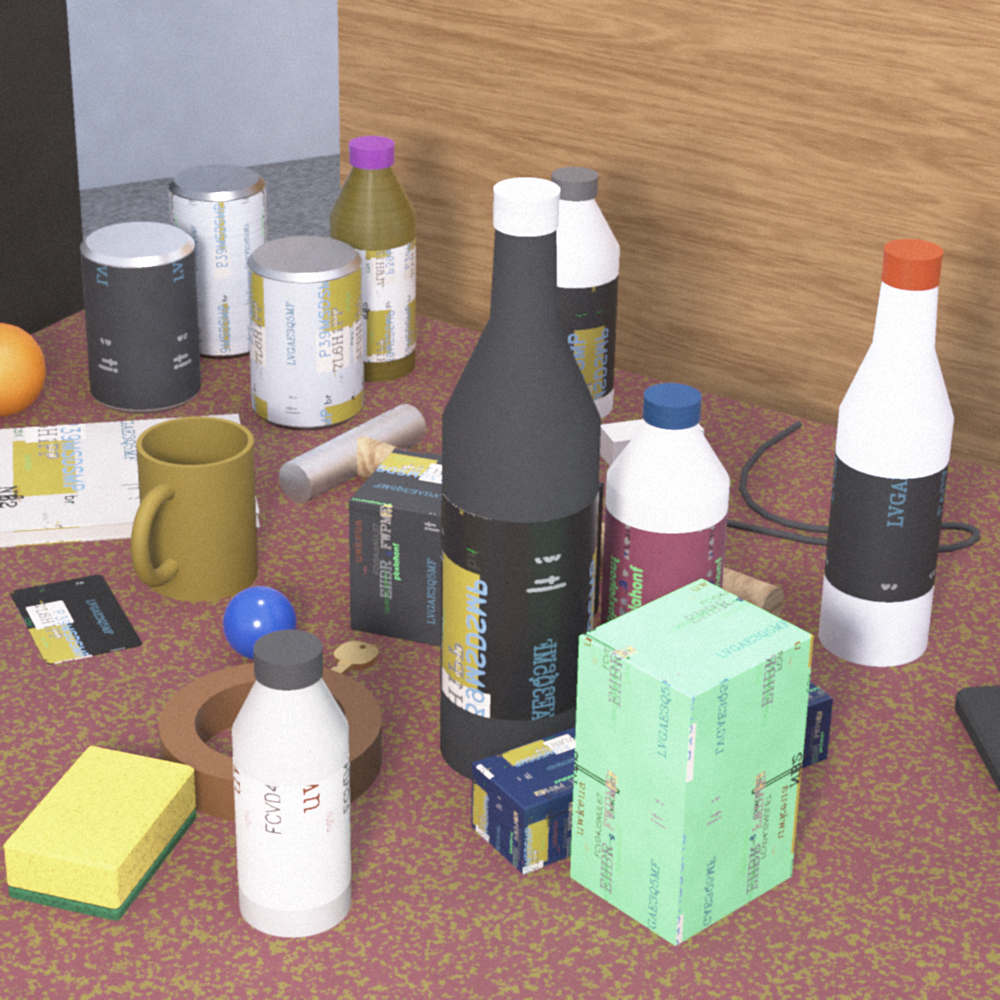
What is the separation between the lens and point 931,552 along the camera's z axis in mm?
1250

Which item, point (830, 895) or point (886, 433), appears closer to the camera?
point (830, 895)

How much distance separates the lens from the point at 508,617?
43.93 inches

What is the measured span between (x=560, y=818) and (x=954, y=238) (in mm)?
730

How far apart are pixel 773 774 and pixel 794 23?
779 mm

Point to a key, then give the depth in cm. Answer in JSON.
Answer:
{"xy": [355, 656], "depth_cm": 126.3}

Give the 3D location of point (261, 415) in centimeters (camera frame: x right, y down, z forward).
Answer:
(-15.6, -5.5, 152.6)

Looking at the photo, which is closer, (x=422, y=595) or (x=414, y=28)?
(x=422, y=595)

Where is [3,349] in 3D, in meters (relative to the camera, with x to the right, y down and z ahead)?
(-0.319, -0.097, 1.498)

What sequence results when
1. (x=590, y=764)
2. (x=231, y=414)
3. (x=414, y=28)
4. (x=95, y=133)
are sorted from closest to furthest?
(x=590, y=764)
(x=231, y=414)
(x=414, y=28)
(x=95, y=133)

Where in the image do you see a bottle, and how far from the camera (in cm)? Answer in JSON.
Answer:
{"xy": [663, 506], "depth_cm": 119.8}

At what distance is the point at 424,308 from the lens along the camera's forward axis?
195.9 cm

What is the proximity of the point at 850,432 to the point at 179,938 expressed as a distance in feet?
1.437

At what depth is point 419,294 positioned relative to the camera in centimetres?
195.6

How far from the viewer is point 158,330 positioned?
1.510m

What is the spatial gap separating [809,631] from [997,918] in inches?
10.39

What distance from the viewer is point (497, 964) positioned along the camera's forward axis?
1.038 metres

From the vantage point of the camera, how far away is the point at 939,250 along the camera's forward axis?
119.0cm

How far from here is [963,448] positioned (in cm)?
173.3
